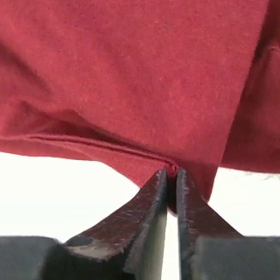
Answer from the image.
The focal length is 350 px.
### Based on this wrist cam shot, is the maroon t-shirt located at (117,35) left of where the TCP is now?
yes

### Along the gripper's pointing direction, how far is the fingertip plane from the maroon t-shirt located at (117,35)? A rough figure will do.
about 7cm

